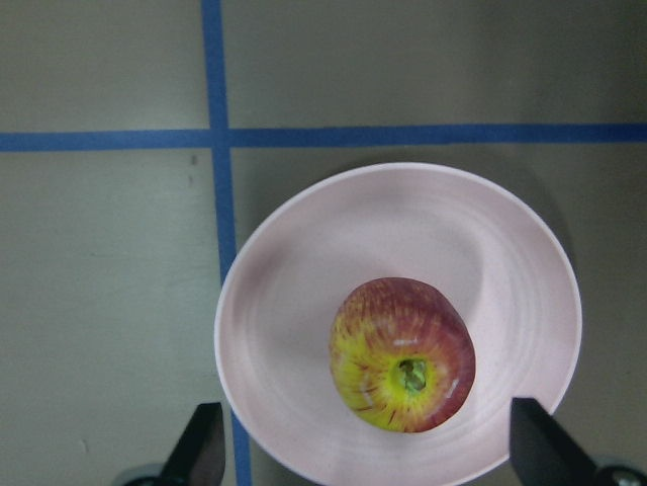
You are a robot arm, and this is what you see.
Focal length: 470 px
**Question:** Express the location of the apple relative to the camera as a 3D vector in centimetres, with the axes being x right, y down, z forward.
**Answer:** (3.3, 5.2, 20.8)

